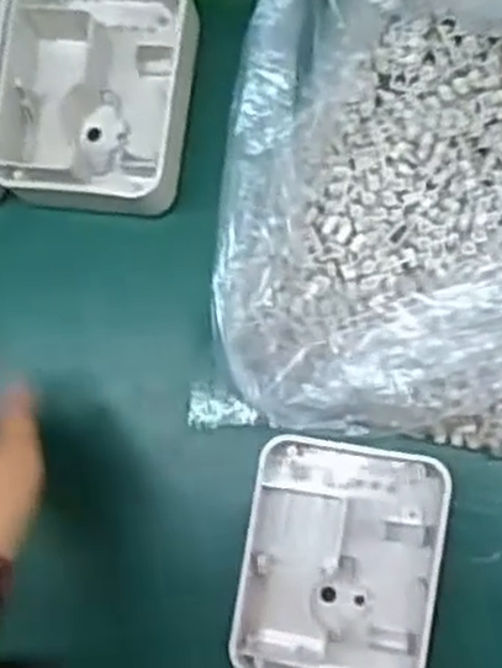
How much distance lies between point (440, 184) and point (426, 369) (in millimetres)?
108

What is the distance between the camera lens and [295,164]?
483 millimetres

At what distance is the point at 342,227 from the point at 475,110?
95mm

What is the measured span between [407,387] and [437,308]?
4.1 cm

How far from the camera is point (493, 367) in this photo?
1.489ft

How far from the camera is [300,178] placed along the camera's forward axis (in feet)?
1.620

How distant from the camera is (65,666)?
1.778 ft

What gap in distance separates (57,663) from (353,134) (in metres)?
0.352

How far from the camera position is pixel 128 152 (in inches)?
21.33

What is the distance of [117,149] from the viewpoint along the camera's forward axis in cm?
53.0

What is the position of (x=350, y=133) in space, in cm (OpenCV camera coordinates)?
(5.4, -10.7, 51.2)

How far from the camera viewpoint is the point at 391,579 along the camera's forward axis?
49.0cm

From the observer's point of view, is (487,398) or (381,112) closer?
(487,398)

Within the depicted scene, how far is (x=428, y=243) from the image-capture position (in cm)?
48.3

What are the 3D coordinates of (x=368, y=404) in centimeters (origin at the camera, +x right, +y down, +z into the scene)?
(5.9, 3.6, 46.5)

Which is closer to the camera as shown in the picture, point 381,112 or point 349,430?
point 349,430

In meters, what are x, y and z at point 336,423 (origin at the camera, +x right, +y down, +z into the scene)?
(0.043, 0.046, 0.465)

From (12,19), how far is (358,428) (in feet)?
0.954

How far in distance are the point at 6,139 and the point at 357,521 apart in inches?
11.28

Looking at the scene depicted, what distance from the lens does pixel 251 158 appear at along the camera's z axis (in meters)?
0.471
